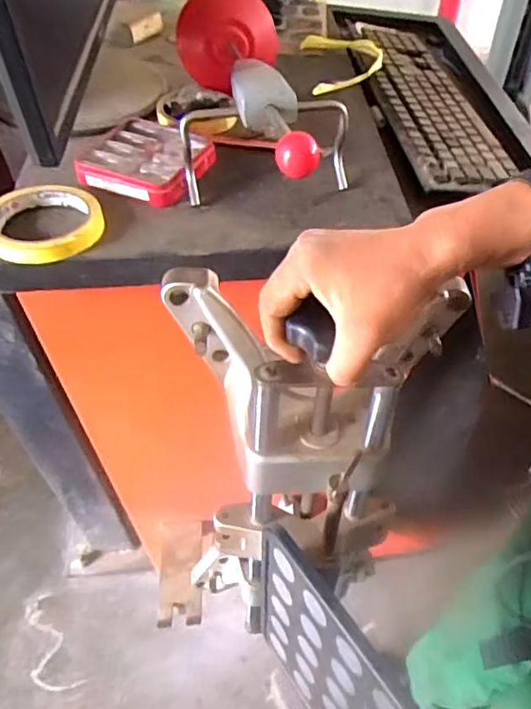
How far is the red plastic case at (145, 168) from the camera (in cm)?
56.4
